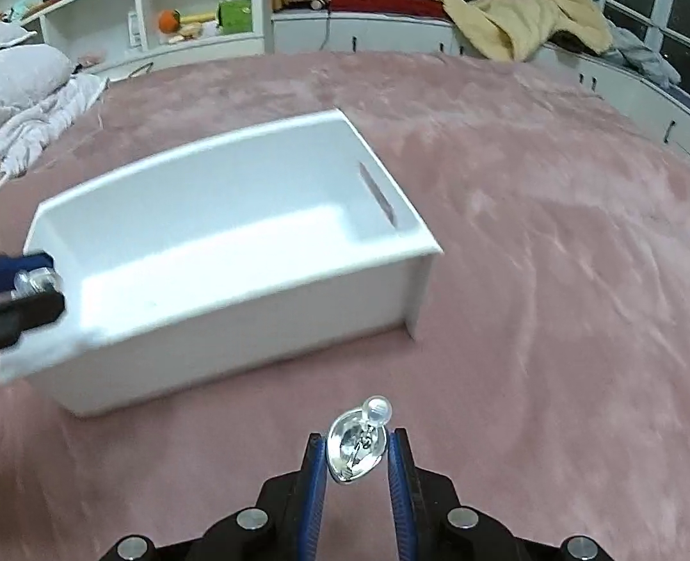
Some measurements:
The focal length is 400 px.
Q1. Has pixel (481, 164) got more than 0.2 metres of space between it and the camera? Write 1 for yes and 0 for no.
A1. 1

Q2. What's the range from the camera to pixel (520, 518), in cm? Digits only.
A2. 19.9

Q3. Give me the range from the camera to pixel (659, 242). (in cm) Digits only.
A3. 37.9

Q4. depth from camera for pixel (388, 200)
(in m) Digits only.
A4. 0.276

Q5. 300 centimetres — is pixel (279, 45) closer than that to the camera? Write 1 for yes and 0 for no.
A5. 1

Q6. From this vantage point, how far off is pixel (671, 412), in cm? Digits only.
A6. 24.0

